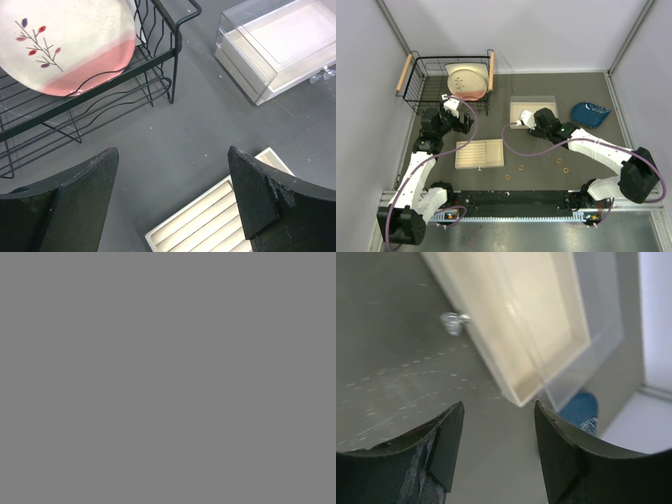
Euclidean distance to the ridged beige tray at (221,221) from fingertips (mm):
204
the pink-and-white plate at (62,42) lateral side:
left
